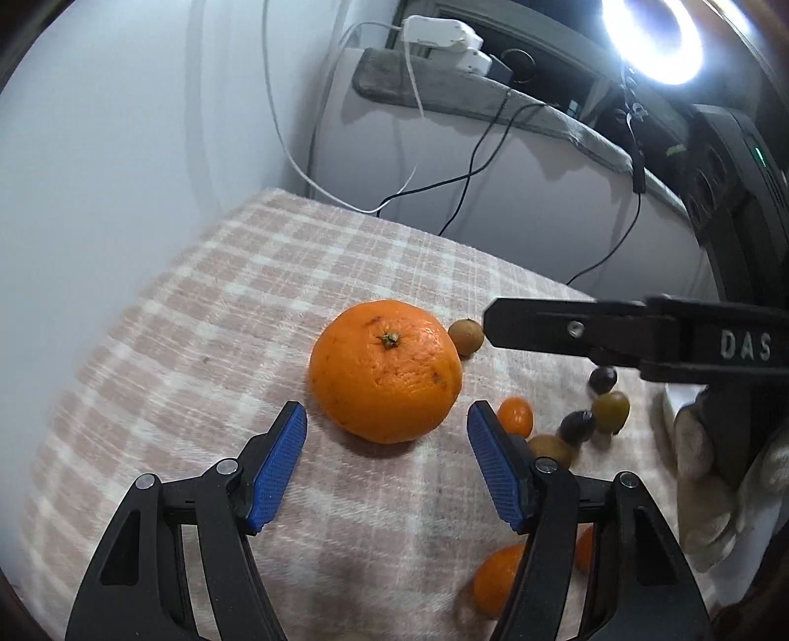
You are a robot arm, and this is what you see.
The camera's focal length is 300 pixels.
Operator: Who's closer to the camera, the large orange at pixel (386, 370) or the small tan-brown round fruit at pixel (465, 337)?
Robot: The large orange
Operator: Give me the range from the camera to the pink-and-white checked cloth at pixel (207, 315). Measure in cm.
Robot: 16.9 cm
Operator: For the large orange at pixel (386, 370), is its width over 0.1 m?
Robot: No
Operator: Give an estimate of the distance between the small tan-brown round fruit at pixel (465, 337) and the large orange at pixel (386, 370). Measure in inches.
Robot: 3.5 in
